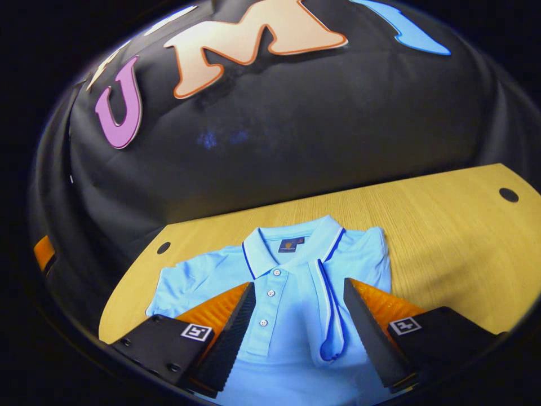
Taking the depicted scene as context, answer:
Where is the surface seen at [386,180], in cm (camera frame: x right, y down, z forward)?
(23.9, -5.5, 31.6)

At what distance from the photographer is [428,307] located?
9.8 cm

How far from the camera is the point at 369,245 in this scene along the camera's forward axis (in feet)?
0.61

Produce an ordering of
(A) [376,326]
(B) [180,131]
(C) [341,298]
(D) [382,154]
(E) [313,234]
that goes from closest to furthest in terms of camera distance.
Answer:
1. (A) [376,326]
2. (C) [341,298]
3. (E) [313,234]
4. (D) [382,154]
5. (B) [180,131]

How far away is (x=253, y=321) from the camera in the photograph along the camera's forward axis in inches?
6.80

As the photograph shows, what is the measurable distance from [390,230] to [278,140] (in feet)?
0.84

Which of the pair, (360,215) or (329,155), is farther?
(329,155)

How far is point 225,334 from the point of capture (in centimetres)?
6.8

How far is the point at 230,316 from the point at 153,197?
49.8cm

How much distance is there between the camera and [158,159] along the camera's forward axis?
14.41 inches

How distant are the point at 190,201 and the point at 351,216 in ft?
1.28

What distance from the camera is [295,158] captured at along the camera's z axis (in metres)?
0.33

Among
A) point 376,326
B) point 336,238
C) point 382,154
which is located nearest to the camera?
point 376,326

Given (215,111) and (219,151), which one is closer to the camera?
(215,111)

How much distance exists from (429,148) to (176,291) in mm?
591

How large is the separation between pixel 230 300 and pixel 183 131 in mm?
368

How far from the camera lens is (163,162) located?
1.225 feet

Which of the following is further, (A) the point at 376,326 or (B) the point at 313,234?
(B) the point at 313,234

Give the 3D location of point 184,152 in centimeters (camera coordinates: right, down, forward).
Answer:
(-19.7, -12.7, 35.8)

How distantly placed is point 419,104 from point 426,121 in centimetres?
4.4

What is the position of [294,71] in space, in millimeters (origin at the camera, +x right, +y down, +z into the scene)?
(28, -255, 226)

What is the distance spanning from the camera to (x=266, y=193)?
0.40 metres

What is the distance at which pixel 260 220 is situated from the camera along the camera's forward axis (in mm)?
377
